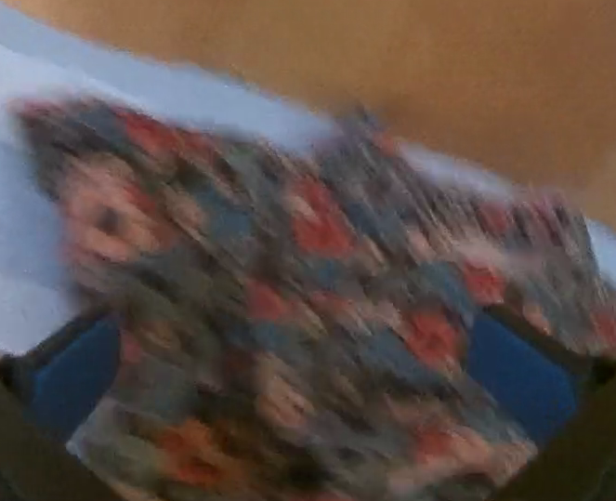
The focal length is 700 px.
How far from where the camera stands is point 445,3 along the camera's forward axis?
0.327 metres

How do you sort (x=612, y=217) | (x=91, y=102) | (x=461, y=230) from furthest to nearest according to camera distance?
1. (x=612, y=217)
2. (x=461, y=230)
3. (x=91, y=102)

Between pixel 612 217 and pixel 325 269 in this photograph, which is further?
pixel 612 217

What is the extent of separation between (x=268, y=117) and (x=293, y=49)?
37 mm

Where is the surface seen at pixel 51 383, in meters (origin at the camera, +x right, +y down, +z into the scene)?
(-0.041, 0.022, 0.105)

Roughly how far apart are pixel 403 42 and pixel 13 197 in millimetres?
212

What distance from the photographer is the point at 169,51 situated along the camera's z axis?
0.331 meters

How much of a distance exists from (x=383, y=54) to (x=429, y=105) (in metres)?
0.045

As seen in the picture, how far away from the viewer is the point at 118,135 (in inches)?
9.28

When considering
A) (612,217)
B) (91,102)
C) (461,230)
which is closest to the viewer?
(91,102)

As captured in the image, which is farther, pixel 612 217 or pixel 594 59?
pixel 612 217

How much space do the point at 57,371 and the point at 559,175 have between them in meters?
0.384

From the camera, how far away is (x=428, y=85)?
0.366 meters

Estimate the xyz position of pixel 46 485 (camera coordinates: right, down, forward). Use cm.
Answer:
(-2.7, 2.6, 6.8)

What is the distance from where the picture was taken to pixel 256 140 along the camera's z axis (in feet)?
1.036

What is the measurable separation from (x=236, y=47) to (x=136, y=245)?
0.539ft

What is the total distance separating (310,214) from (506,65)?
0.158 m

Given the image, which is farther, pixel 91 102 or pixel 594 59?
pixel 594 59

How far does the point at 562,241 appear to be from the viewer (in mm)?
369

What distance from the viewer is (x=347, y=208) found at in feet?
0.976

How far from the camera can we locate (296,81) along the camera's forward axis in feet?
1.168

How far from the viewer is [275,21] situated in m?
0.328

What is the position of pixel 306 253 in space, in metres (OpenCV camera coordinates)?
(-0.001, 0.001, 0.259)
